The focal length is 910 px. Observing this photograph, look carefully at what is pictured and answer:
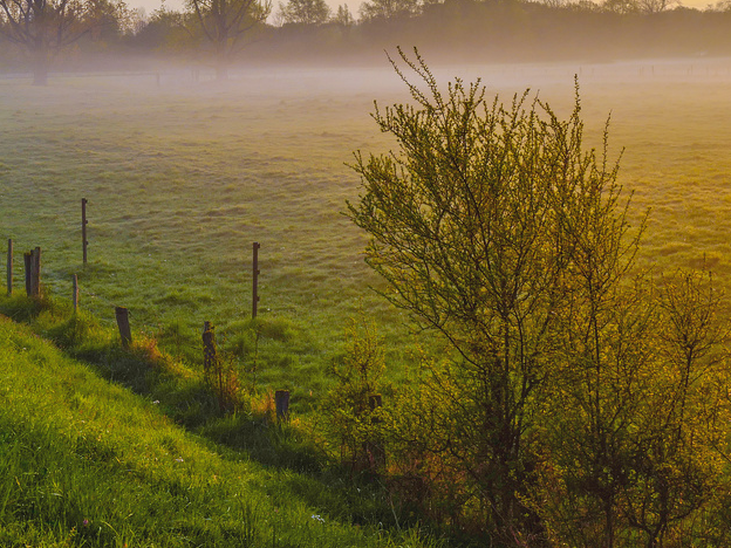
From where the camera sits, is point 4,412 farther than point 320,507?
No

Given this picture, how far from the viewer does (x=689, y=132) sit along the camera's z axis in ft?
178

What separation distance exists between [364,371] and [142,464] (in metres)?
4.80

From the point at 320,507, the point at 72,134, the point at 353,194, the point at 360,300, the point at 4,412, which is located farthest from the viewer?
the point at 72,134

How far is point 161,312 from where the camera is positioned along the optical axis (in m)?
22.8

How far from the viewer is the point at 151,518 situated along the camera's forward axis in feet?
26.5

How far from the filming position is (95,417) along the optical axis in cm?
1168

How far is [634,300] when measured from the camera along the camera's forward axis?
1091cm

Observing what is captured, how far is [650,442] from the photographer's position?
10.6 metres

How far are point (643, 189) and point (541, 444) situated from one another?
92.3 ft

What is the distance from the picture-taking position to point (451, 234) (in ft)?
36.5

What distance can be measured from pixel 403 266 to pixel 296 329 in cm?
1040

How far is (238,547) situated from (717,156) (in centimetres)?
4175

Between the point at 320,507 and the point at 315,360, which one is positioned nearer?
the point at 320,507

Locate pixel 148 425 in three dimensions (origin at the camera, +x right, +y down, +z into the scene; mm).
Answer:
(-3103, 2132, 12962)

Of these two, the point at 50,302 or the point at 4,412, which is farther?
the point at 50,302

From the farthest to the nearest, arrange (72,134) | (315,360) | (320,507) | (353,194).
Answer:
(72,134) → (353,194) → (315,360) → (320,507)

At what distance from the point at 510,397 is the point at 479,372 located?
0.47m

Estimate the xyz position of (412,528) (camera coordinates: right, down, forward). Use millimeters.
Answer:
(551, 3041, 11203)

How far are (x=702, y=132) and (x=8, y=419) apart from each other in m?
51.2

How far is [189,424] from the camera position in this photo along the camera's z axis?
587 inches

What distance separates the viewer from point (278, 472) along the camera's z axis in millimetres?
12800

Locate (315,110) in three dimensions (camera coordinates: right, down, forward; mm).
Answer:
(-4155, -13460, 73601)
